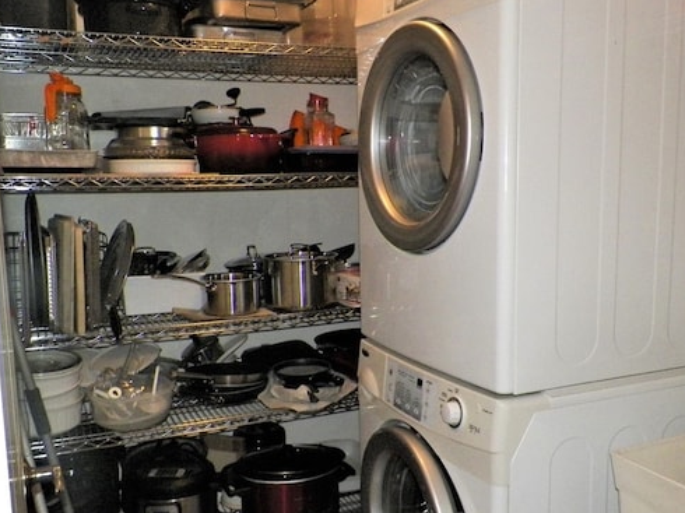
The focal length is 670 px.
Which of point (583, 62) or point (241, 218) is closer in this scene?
point (583, 62)

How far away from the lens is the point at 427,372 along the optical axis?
1.51m

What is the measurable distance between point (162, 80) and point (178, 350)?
95 cm

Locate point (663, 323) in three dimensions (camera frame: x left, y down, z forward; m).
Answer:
(-0.70, 0.15, 1.48)

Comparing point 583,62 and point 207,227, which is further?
point 207,227

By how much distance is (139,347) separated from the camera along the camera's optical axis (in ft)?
6.90

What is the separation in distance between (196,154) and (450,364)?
3.48ft

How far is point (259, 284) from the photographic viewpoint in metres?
2.15

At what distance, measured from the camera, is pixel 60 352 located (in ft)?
6.44

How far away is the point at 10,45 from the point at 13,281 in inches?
25.7

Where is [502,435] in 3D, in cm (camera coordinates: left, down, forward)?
(-31, 35, 131)

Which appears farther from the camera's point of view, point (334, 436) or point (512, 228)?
point (334, 436)

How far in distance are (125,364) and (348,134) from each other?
3.44 ft

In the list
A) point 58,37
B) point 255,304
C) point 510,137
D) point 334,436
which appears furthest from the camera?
point 334,436

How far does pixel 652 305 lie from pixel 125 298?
1497 millimetres

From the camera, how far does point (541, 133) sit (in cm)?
129

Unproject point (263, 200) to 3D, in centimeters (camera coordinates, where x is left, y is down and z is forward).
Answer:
(29, -21, 246)

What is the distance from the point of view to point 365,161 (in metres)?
1.68

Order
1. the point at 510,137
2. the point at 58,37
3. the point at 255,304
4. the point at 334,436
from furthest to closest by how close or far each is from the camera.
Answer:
the point at 334,436 → the point at 255,304 → the point at 58,37 → the point at 510,137

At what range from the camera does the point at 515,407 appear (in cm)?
132

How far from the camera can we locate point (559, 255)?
1335 millimetres

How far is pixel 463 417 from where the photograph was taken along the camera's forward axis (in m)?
1.38

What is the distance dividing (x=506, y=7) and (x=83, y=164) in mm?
1193
